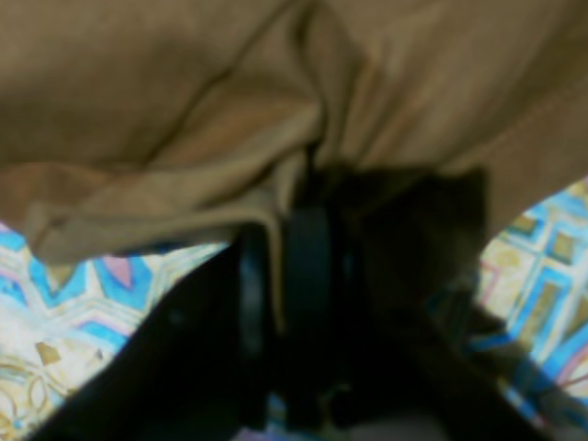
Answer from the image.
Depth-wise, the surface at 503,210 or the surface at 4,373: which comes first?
surface at 503,210
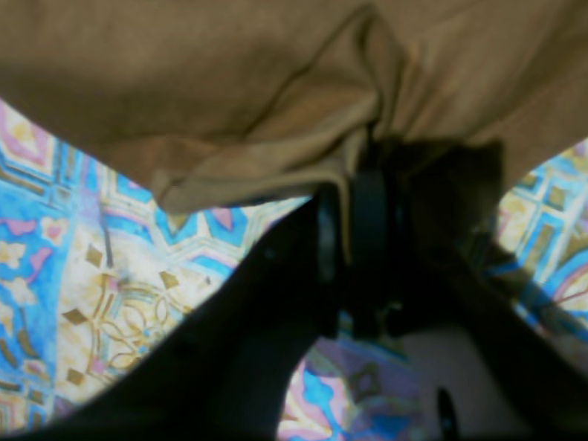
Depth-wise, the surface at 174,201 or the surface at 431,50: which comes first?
surface at 431,50
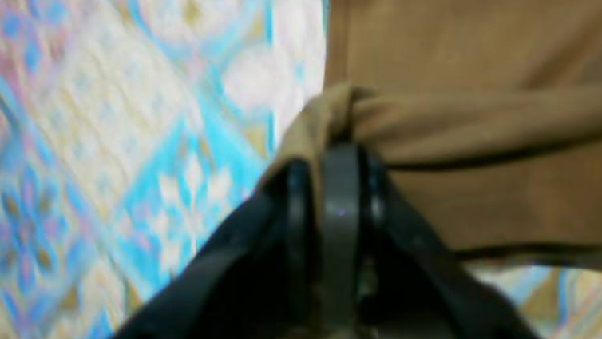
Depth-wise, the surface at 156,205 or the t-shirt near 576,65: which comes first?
t-shirt near 576,65
